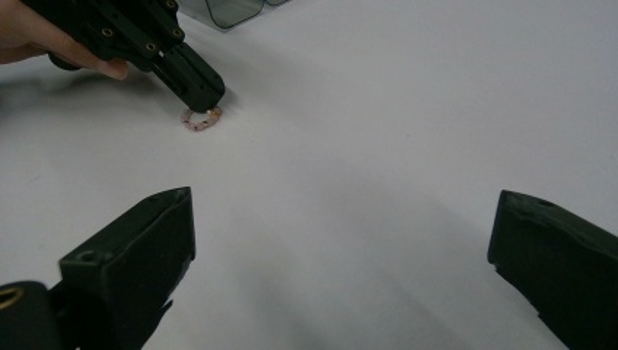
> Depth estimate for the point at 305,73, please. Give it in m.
0.235 m.
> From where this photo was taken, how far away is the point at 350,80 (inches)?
8.7 in.
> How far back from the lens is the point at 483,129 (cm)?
17.7 cm.
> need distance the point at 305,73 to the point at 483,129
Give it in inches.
5.0 in.
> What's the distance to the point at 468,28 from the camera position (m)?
0.245 m.
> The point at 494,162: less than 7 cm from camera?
No.
